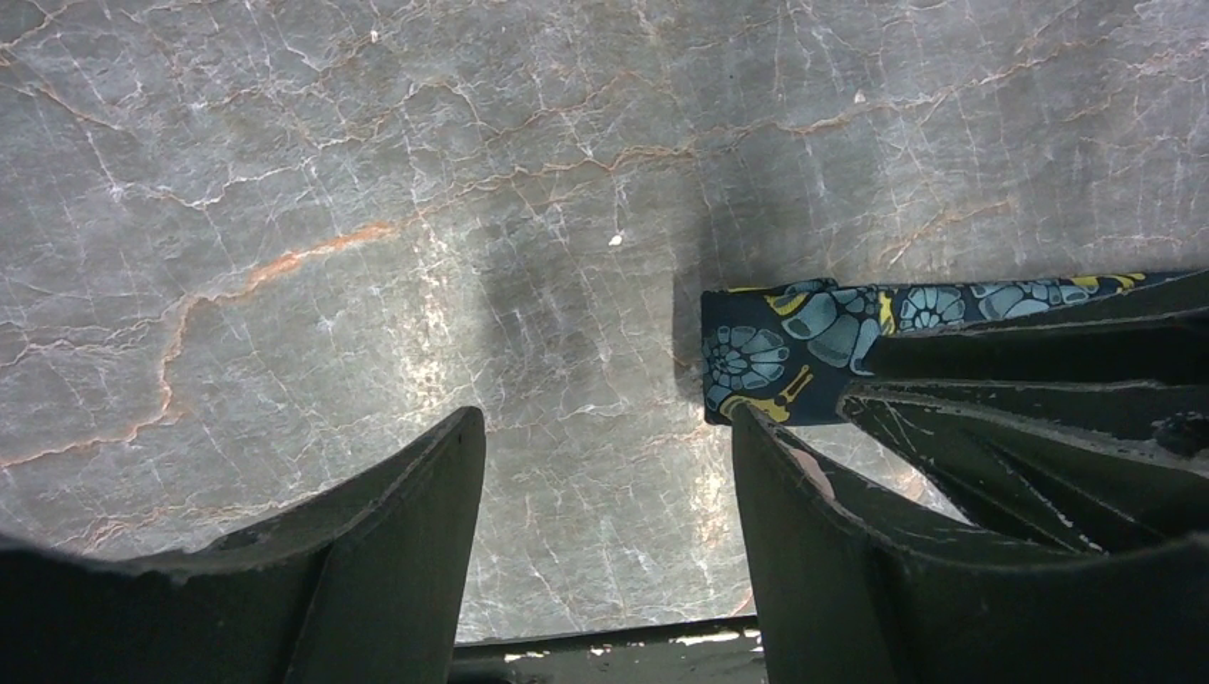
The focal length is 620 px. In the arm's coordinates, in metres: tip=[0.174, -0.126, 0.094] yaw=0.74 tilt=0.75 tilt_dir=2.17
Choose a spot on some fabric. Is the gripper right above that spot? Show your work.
Fabric: pixel (791, 335)
Spot straight below the gripper: (578, 361)
Error right in the image: about 0.064 m
Error up in the image: about 0.014 m
Image right, in the arm's axes = (cos(yaw), sin(yaw)) = (cos(0.74), sin(0.74)) = (0.738, 0.674)
Image up, in the arm's axes = (-sin(yaw), cos(yaw)) = (-0.674, 0.738)
Move = error right * image right + error up * image up = 0.064 * (0.738, 0.674) + 0.014 * (-0.674, 0.738) = (0.038, 0.053) m
Target = tip + move = (0.174, -0.126) + (0.038, 0.053) = (0.212, -0.073) m
Length of the move = sqrt(0.038^2 + 0.053^2) = 0.065 m
Lined up (within 0.02 m)? 0.065 >= 0.02, so no
